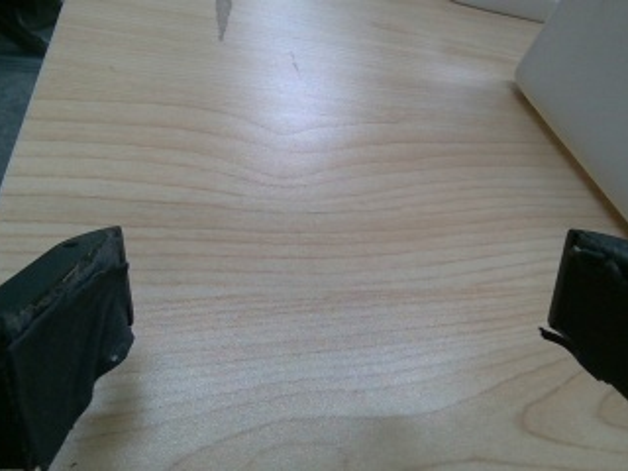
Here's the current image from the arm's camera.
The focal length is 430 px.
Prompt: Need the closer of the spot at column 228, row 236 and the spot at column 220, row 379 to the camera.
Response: the spot at column 220, row 379

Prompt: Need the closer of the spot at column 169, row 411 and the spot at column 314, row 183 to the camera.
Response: the spot at column 169, row 411

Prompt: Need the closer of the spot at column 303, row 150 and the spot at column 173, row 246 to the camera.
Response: the spot at column 173, row 246

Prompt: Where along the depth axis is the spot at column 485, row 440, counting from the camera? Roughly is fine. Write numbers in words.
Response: fifteen centimetres

